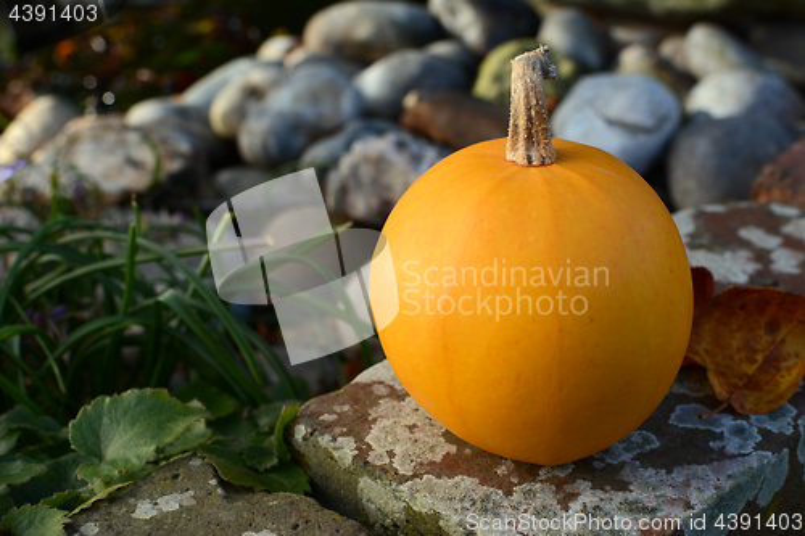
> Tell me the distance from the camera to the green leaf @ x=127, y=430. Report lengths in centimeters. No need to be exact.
43 cm.
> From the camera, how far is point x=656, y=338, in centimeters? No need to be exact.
39 cm.
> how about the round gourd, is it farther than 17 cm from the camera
Yes.
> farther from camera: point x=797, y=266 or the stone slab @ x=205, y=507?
Point x=797, y=266.
